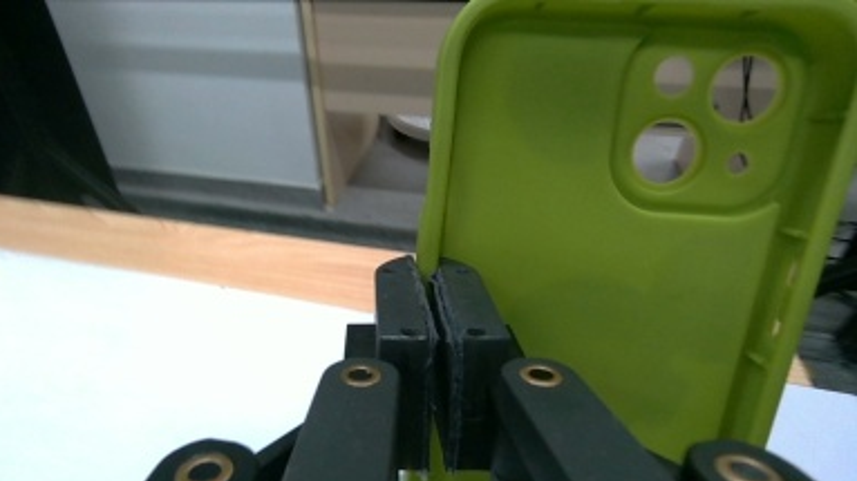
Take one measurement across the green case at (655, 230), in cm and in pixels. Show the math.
True size ≈ 8.3 cm
Edge pixels: (421, 230), (833, 230)
Size in pixels = 833 − 421 = 412 px
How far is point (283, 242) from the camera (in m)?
0.439
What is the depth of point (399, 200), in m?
1.632
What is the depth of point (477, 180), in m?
0.122
